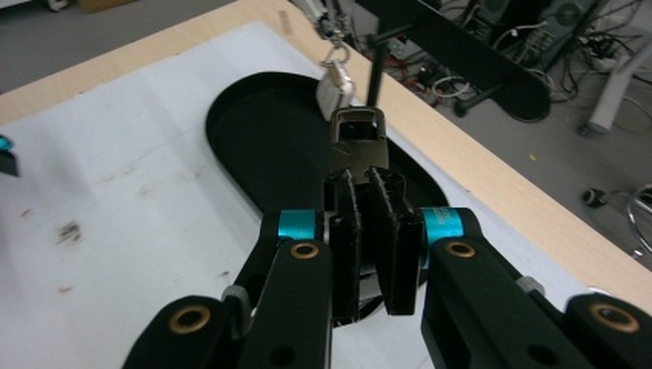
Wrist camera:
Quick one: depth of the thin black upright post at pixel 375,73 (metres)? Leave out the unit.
0.282
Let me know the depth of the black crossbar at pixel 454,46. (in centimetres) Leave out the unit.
19.5
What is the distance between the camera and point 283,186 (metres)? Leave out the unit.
0.349
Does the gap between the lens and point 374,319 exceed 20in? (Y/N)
N
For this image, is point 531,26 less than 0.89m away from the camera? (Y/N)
N
